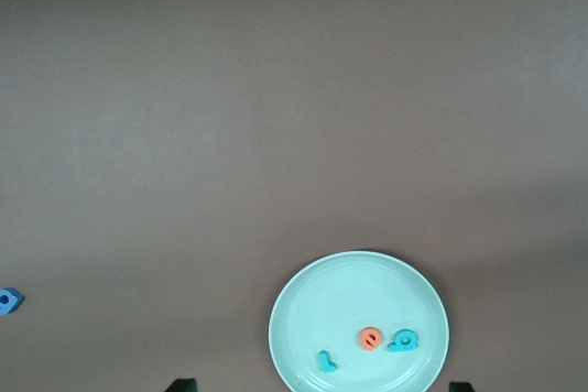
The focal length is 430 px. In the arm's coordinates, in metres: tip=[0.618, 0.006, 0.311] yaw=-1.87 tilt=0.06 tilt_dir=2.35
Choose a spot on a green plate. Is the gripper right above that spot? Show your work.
Green plate: at (320, 300)
Spot straight below the gripper: (350, 242)
Error right in the image ≈ -0.035 m
Error up in the image ≈ -0.063 m
Image right, in the arm's axes = (cos(yaw), sin(yaw)) = (cos(-1.87), sin(-1.87)) = (-0.295, -0.956)
Image up, in the arm's axes = (-sin(yaw), cos(yaw)) = (0.956, -0.295)
Move = error right × image right + error up × image up = -0.035 × (-0.295, -0.956) + (-0.063) × (0.956, -0.295) = (-0.050, 0.052) m
Target = tip + move = (0.618, 0.006) + (-0.050, 0.052) = (0.568, 0.058) m
Length of the move = √((-0.050)² + 0.052²) = 0.072 m
Lined up (within 0.02 m)? 0.072 ≥ 0.02, so no
